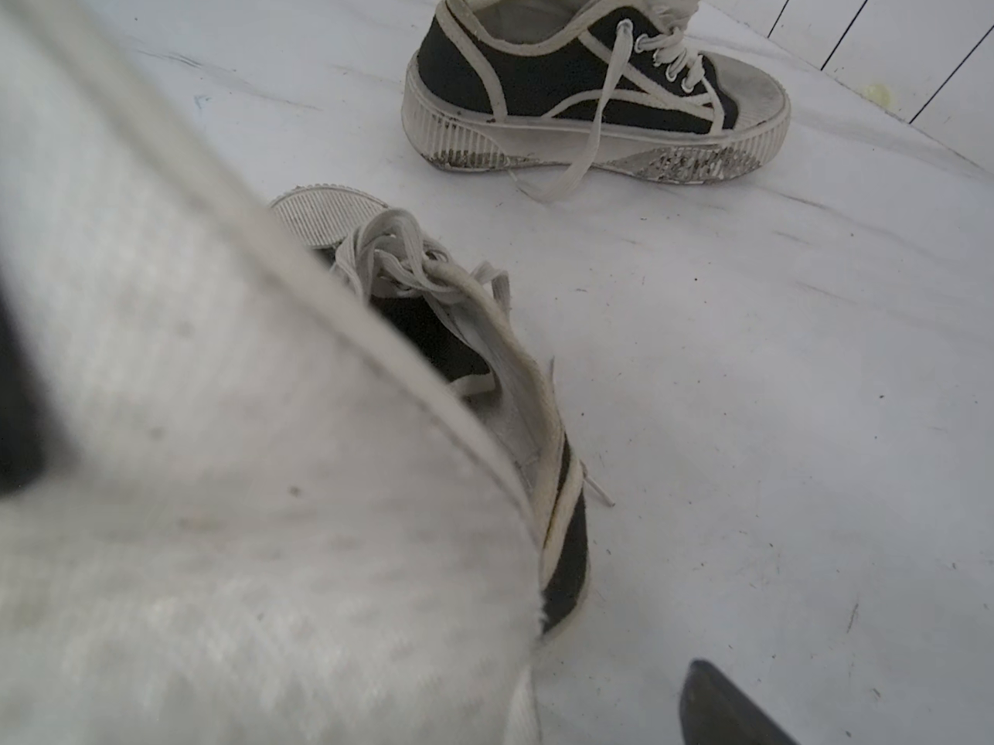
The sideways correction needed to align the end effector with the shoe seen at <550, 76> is 0.06 meters to the right.
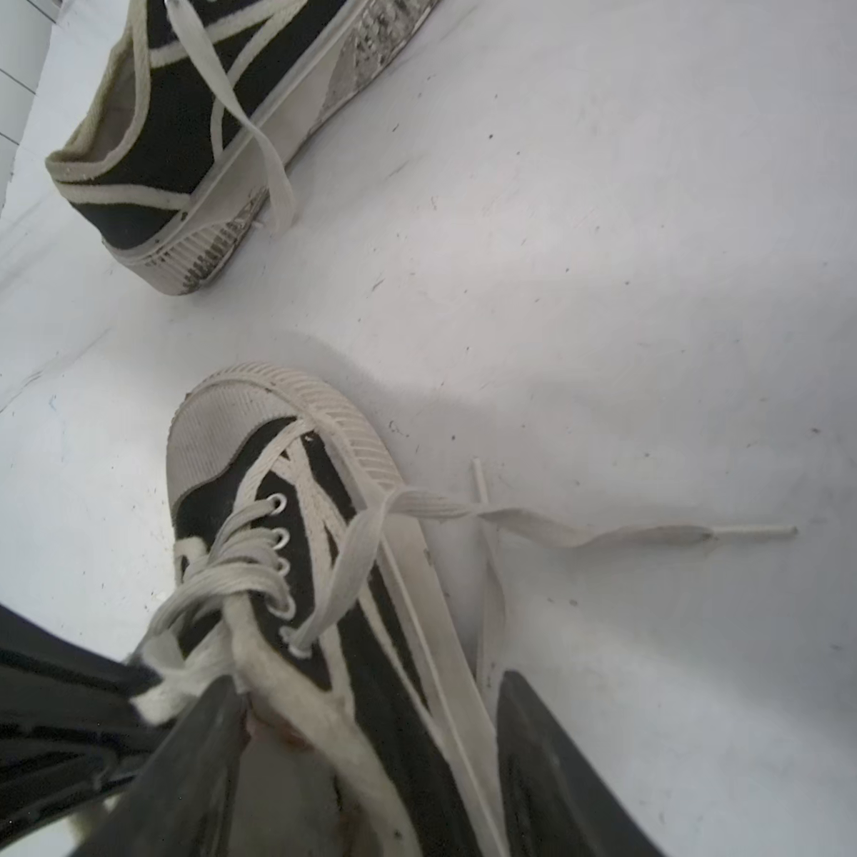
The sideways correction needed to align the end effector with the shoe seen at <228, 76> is 0.06 meters to the left.
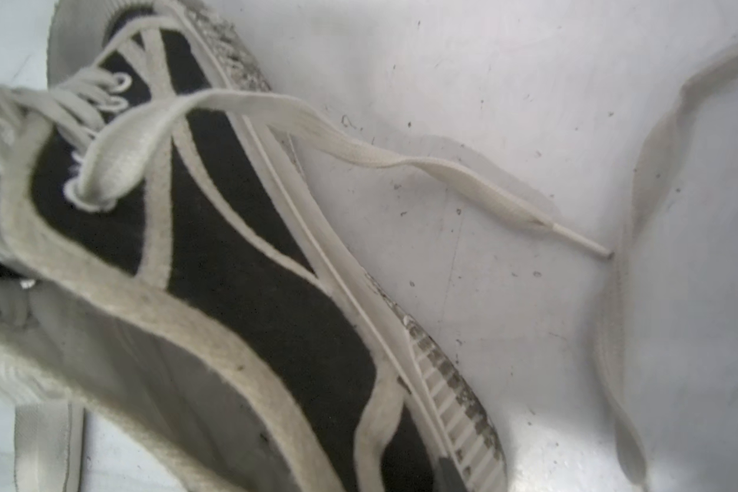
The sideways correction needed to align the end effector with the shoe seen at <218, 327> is 0.04 meters to the left.
